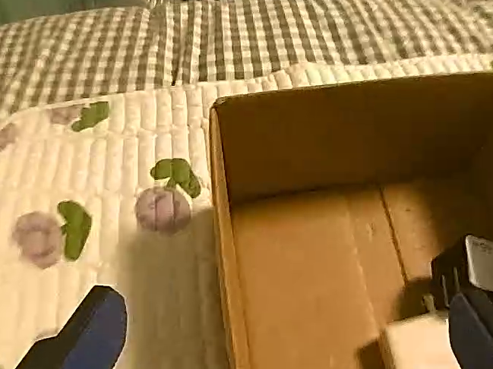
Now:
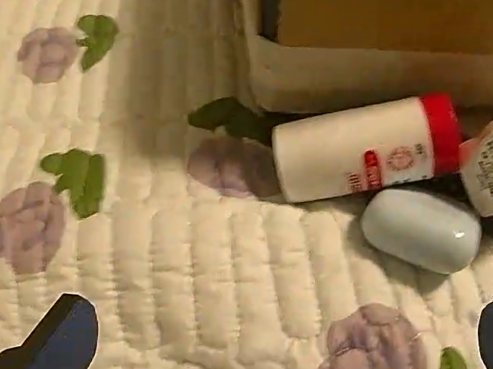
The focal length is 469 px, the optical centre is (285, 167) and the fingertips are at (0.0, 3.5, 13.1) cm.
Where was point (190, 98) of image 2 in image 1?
out of view
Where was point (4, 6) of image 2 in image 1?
[6, 306]
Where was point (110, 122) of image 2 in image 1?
out of view
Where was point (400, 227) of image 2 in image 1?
out of view
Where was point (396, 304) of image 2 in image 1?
out of view
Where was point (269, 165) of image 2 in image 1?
out of view
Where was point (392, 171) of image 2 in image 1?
out of view
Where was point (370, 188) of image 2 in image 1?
out of view
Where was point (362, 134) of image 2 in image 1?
out of view
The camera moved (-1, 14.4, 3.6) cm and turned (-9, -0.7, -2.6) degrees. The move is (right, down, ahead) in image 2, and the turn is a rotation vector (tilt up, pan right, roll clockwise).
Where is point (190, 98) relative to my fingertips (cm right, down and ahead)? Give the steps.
Match in image 1: out of view, so can't triangulate
Depth ≈ 23.9 cm
Right of the camera ≈ -5.0 cm
Down from the camera ≈ -3.6 cm
From the fingertips = (right, down, depth) − fingertips = (-5.0, -3.6, 23.9) − (0.0, 3.5, 13.1) = (-5.0, -7.1, 10.8) cm
Between the fingers? no
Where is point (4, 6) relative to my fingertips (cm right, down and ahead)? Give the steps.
Match in image 1: (6, 306)
Lens distortion: too large to triangulate
Depth ≈ 24.8 cm
Right of the camera ≈ -18.0 cm
Down from the camera ≈ -10.4 cm
From the fingertips = (right, down, depth) − fingertips = (-18.0, -10.4, 24.8) − (0.0, 3.5, 13.1) = (-18.0, -13.9, 11.7) cm
Between the fingers? no
